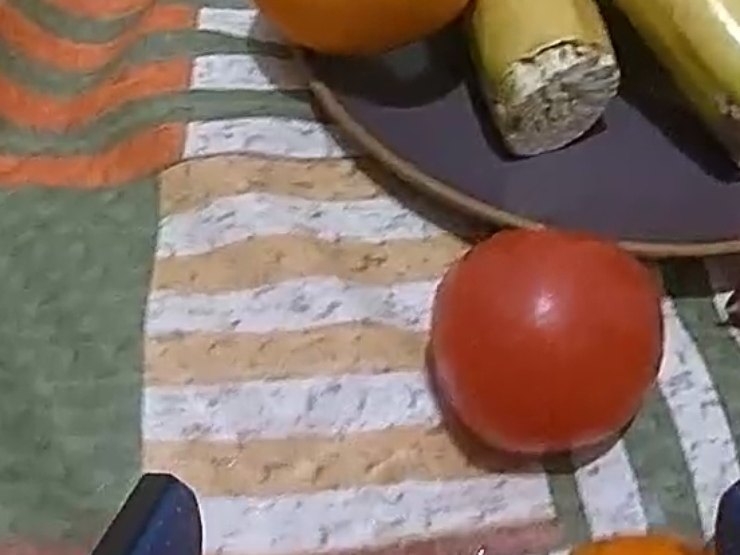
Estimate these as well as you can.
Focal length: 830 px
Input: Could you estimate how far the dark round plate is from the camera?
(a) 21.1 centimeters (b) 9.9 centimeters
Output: a
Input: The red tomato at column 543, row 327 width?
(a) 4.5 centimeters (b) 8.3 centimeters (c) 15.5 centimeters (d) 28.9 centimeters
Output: a
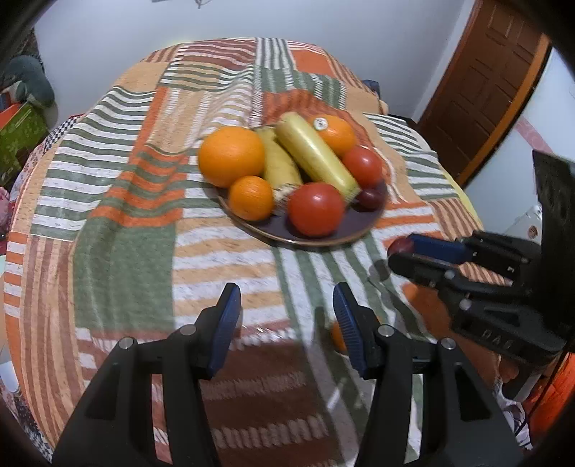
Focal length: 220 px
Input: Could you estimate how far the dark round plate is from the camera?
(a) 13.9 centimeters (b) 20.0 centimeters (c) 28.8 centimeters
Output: b
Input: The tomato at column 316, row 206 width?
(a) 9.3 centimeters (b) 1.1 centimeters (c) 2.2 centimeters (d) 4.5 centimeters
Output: d
